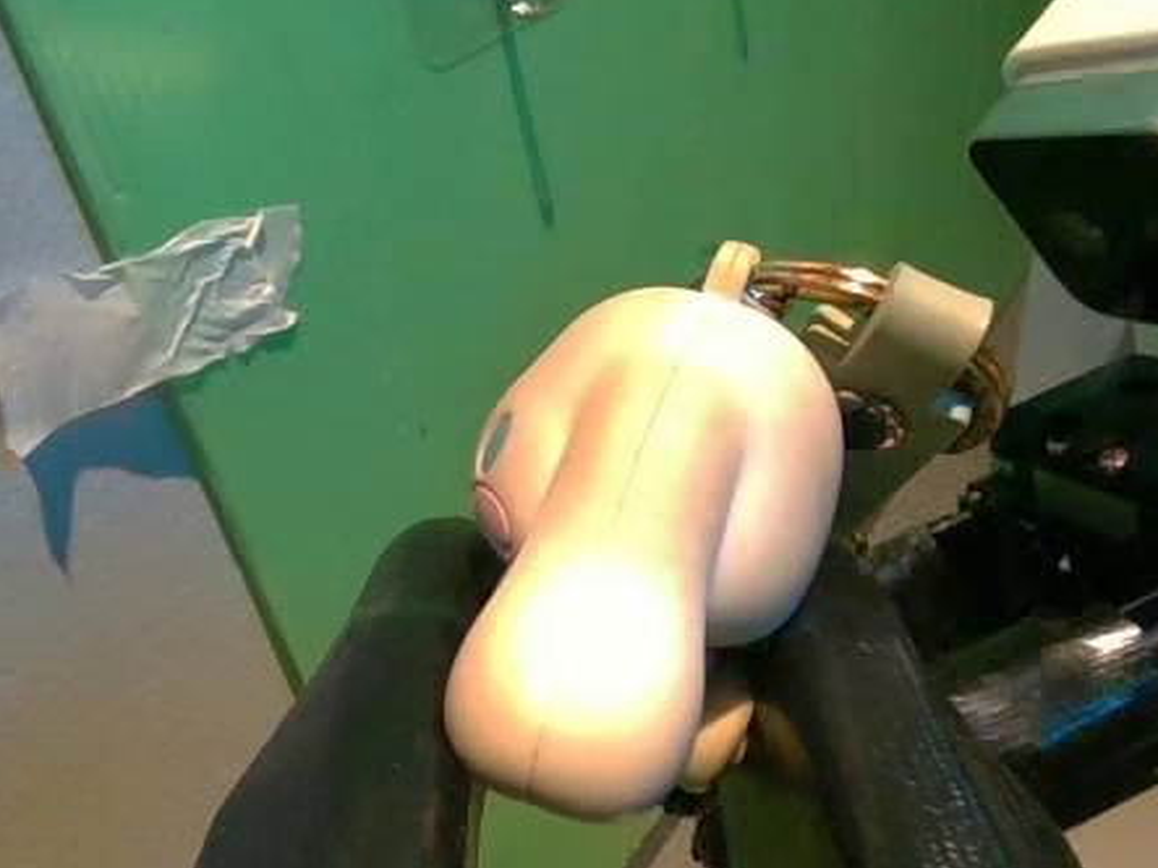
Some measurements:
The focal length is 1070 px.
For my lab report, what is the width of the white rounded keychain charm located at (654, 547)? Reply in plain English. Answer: 0.026 meters, roughly.
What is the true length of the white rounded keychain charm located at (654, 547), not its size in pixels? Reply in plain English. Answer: 0.038 meters.
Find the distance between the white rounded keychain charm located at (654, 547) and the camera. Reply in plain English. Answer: Depth: 0.069 meters.
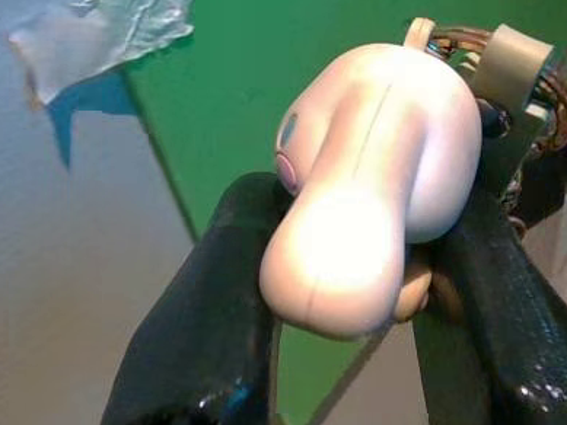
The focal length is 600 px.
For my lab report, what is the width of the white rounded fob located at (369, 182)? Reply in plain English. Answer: 0.025 meters, roughly.
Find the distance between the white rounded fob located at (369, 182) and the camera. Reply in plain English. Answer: Depth: 0.068 meters.
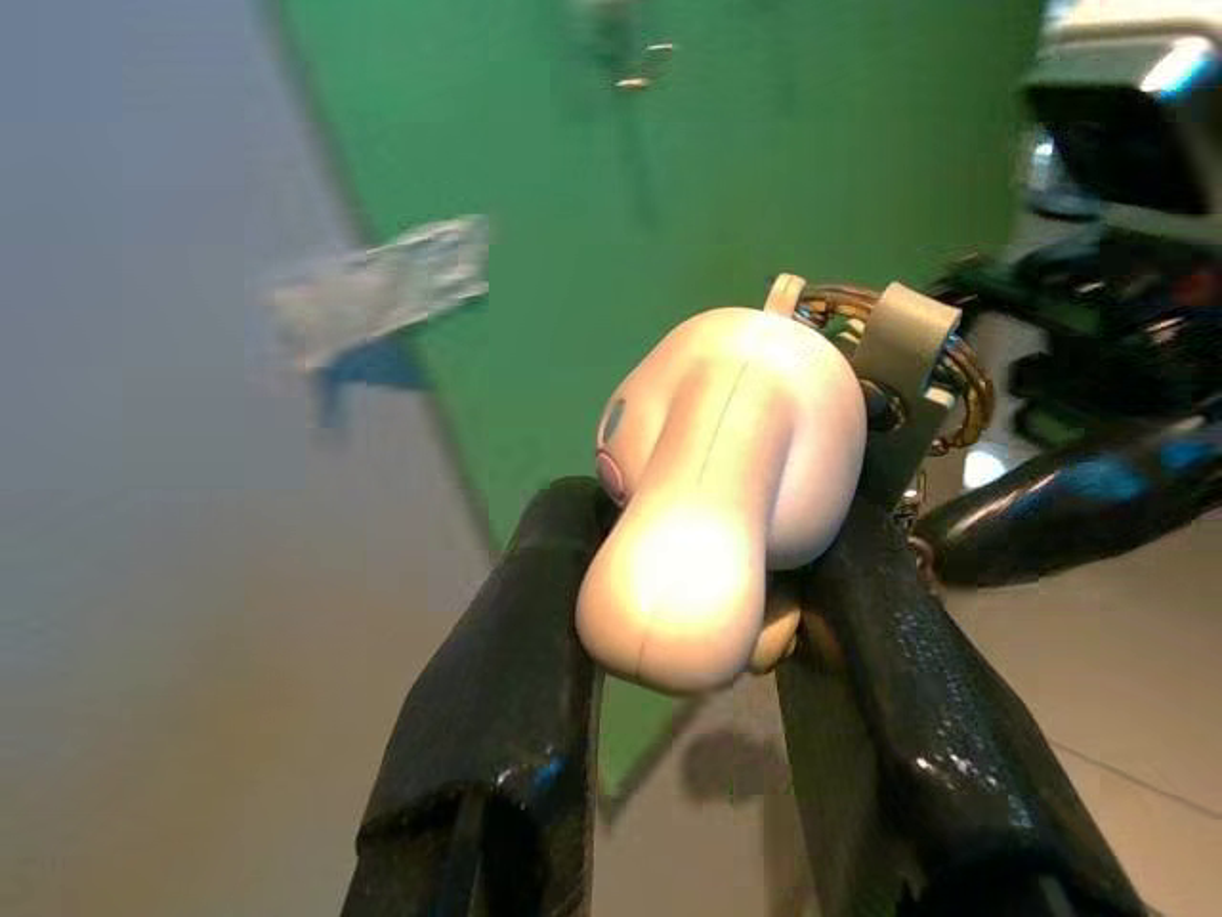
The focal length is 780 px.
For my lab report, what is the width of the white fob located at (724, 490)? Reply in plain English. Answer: 0.026 meters, roughly.
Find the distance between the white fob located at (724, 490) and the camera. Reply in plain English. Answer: Depth: 0.068 meters.
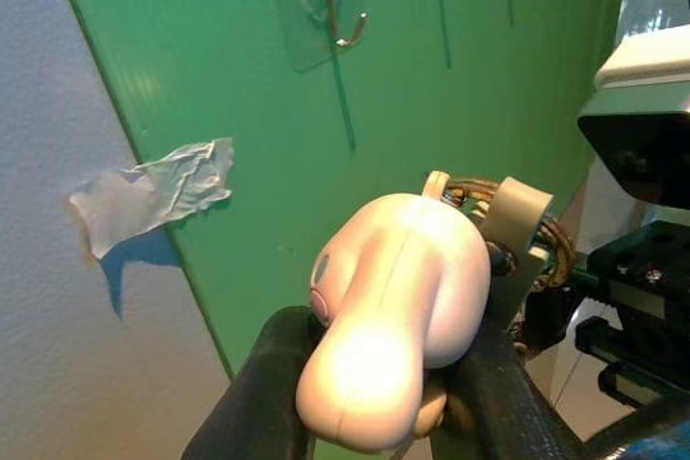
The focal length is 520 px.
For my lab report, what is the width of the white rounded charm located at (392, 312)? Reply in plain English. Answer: 0.025 meters, roughly.
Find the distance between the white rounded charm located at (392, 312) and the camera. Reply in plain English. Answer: Depth: 0.068 meters.
